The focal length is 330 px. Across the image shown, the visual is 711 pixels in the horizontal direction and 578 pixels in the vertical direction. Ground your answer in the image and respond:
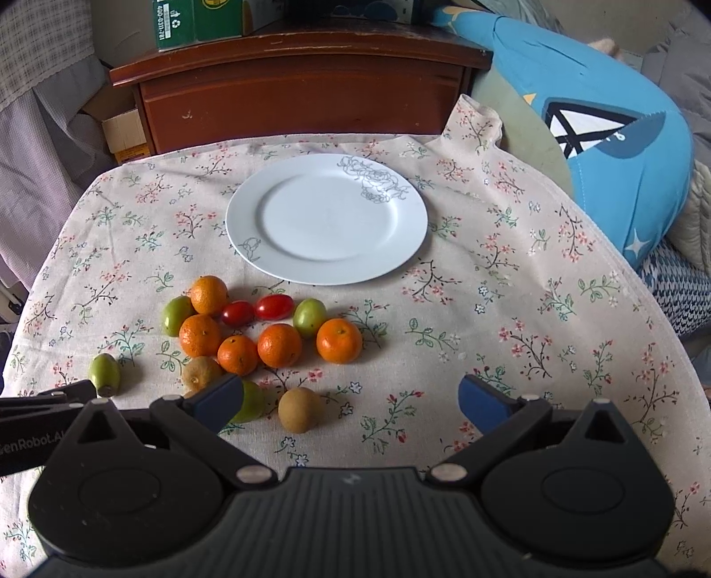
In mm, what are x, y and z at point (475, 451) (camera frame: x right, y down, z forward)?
(27, 33, 63)

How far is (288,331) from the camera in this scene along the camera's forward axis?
0.736 ft

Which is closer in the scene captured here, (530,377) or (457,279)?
(530,377)

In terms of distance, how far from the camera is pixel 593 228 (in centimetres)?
22.7

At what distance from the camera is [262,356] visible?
220 mm

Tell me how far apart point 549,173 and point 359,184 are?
212 mm

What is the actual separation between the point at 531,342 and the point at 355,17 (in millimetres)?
585

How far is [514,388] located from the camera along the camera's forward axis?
0.757ft

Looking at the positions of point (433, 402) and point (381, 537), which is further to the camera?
point (433, 402)

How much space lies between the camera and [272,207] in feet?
1.10

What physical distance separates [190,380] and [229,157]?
1.008ft

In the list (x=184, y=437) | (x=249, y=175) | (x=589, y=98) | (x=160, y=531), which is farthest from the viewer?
(x=249, y=175)

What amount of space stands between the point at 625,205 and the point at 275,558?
30.0 centimetres

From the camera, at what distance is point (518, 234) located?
340mm

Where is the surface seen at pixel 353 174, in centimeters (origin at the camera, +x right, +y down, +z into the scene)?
(0.1, -14.8, 37.1)

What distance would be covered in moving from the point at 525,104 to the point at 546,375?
11.18 inches

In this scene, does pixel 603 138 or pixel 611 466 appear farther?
pixel 603 138

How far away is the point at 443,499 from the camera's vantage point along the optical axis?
49mm

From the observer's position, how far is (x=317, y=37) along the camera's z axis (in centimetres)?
28.7

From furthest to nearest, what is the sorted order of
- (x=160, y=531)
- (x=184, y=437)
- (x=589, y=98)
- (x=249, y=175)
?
(x=249, y=175), (x=589, y=98), (x=184, y=437), (x=160, y=531)

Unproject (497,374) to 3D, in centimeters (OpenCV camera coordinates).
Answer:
(11.5, 5.9, 24.0)

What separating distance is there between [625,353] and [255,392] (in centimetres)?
30.0

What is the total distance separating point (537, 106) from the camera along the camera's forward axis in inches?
10.29
